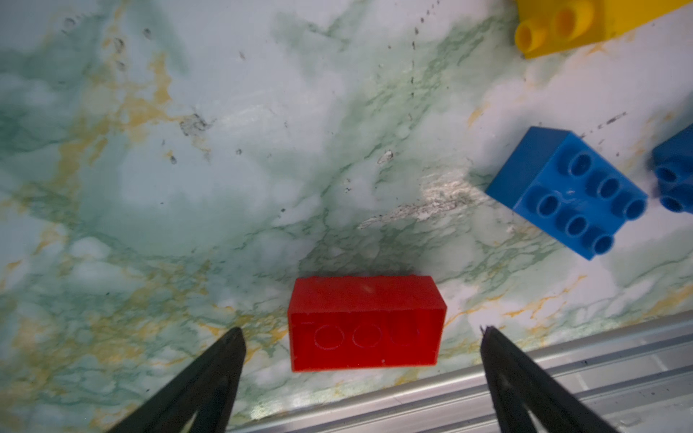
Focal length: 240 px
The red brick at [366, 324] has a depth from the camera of 10.2 centimeters.
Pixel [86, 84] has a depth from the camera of 8.5 centimeters.
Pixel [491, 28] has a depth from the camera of 8.9 centimeters.
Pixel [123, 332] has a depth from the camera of 12.0 centimeters.
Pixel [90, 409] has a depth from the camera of 13.4 centimeters.
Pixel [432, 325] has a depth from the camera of 10.4 centimeters.
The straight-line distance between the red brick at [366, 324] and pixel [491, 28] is 11.8 centimeters.
